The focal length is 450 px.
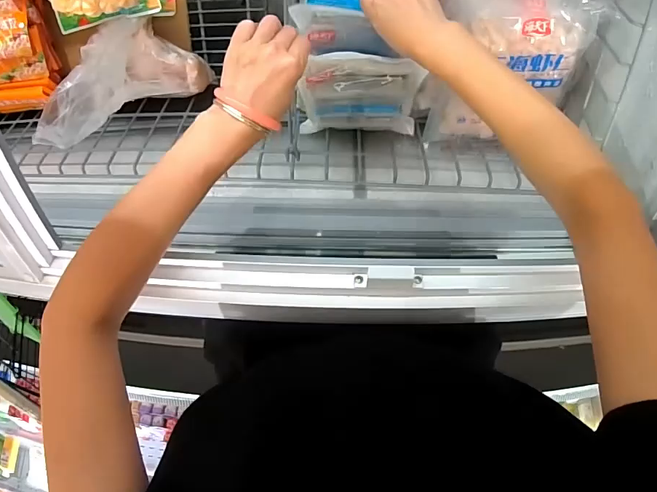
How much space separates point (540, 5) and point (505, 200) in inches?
10.46

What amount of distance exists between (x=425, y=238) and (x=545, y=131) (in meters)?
0.308

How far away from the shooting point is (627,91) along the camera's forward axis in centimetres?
42.7

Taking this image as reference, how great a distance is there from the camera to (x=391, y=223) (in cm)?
58.2

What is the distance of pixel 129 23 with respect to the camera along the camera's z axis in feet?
1.823

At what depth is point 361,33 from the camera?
48.4 centimetres

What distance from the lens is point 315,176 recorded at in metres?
0.592

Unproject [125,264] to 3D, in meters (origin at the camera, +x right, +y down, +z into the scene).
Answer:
(-0.145, 0.016, 0.296)

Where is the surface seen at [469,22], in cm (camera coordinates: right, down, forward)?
(15.5, -24.8, 43.7)

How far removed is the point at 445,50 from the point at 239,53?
0.179m

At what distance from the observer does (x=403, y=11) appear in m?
0.368

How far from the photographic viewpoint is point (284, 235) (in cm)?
58.4

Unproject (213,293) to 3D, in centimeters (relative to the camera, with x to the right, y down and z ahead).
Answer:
(-10.2, 4.3, 38.8)

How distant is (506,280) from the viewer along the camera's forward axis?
385 mm

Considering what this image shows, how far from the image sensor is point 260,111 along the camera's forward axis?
36.7 cm
